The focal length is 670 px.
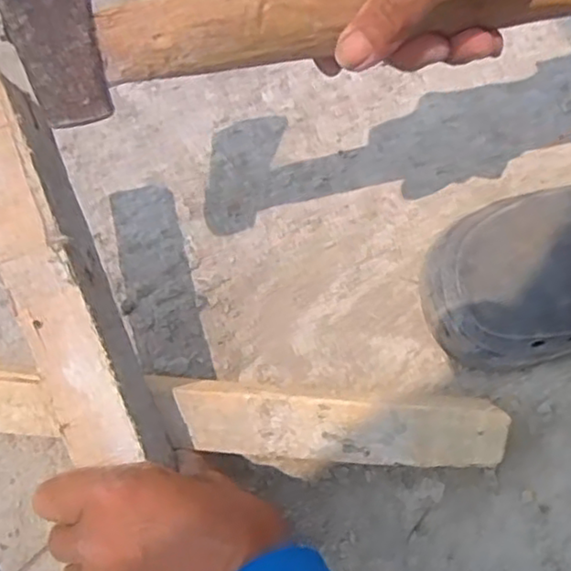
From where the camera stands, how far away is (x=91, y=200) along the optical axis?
1.689ft

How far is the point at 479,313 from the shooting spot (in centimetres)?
42.0

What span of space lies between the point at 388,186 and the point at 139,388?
256 millimetres

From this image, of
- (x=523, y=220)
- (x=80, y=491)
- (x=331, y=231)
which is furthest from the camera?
(x=331, y=231)

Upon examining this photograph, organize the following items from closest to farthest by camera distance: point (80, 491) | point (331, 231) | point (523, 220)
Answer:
1. point (80, 491)
2. point (523, 220)
3. point (331, 231)

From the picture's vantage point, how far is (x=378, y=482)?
0.417 metres

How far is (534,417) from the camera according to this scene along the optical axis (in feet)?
1.416

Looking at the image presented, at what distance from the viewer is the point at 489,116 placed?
53.7 cm

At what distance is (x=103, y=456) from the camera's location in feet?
1.089

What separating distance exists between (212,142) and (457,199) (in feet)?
0.629

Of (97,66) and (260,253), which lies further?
(260,253)

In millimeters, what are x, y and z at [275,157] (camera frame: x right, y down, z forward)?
(-7, -97, 526)

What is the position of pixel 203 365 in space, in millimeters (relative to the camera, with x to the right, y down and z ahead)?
(-56, 55, 455)

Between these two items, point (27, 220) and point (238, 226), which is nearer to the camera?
point (27, 220)

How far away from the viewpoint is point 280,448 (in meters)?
0.379

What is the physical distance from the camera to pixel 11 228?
344mm

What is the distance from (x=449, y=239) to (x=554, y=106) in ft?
0.567

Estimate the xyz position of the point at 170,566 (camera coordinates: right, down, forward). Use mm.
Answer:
(-51, 125, 291)

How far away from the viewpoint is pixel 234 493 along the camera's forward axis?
32.7 centimetres

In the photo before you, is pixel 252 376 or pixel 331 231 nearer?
pixel 252 376

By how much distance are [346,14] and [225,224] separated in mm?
205

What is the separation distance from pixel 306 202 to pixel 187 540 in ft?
0.927
